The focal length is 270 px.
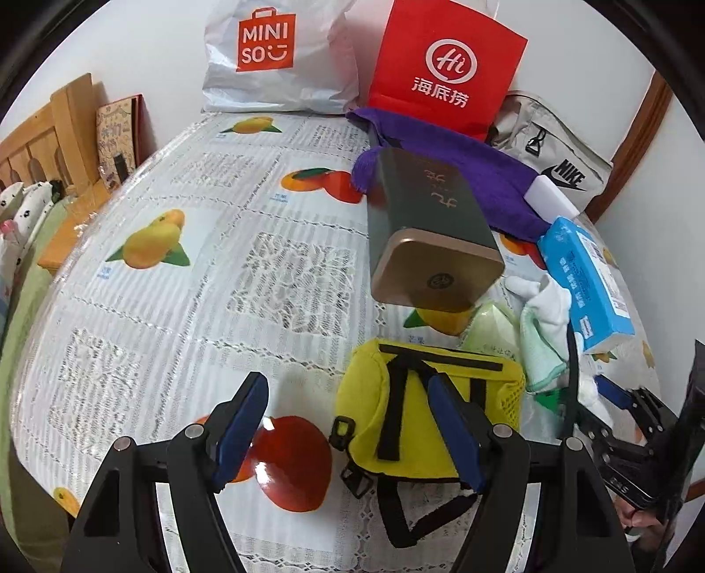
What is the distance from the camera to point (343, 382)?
0.139 metres

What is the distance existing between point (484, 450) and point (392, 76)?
49.0cm

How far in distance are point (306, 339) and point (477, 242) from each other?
0.399ft

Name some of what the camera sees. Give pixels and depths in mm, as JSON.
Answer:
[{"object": "slick tablecloth", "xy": [176, 308], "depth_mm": 152}, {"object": "yellow pouch", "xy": [422, 414], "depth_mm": 127}]

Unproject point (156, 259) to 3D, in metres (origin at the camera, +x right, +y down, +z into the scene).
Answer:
(-0.147, -0.036, 0.167)

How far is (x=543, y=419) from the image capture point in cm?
16.2

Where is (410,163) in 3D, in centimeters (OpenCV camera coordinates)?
(4.9, -11.2, 18.8)

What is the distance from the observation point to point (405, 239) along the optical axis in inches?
5.53

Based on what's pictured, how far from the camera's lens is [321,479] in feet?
0.395

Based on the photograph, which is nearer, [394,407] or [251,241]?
[394,407]

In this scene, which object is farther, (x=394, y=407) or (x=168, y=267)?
(x=168, y=267)

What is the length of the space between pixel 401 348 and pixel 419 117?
1.410ft

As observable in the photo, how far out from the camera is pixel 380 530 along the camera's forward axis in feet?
0.357

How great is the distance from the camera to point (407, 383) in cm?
13.6

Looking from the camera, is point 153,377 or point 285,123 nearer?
point 153,377

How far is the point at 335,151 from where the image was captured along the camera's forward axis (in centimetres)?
28.9

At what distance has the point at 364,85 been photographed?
35.7 centimetres

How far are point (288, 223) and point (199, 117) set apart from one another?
31.9 cm
